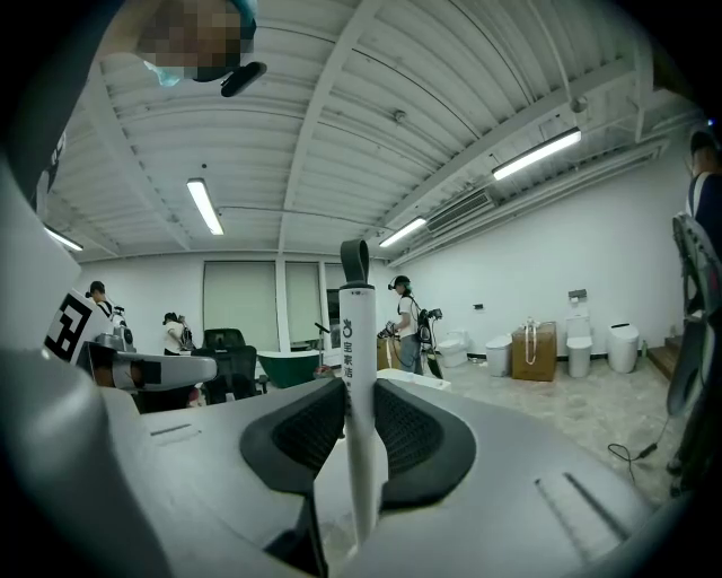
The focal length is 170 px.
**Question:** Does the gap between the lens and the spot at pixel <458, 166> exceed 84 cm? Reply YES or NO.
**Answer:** YES

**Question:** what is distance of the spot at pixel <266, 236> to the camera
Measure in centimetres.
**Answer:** 283.7 cm

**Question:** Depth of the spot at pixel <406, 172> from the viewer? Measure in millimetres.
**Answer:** 1798 mm

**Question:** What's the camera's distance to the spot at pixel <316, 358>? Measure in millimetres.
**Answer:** 2734 mm

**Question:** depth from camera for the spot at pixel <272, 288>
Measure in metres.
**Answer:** 3.249 m

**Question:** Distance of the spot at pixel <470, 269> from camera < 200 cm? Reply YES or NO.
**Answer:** NO

